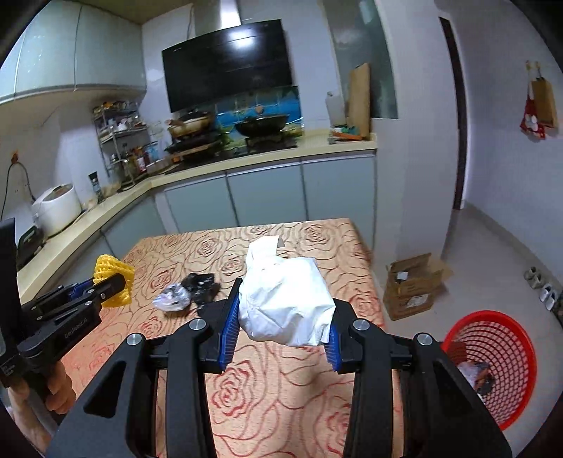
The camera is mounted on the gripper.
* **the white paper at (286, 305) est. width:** 4.5 cm
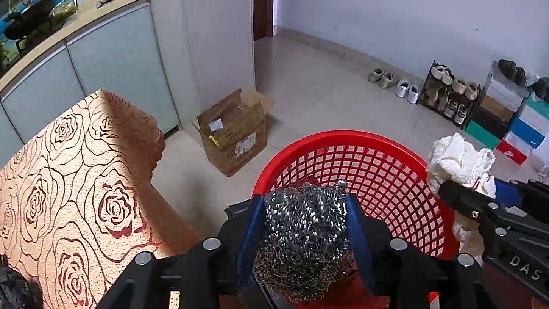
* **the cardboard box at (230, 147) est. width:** 36.7 cm
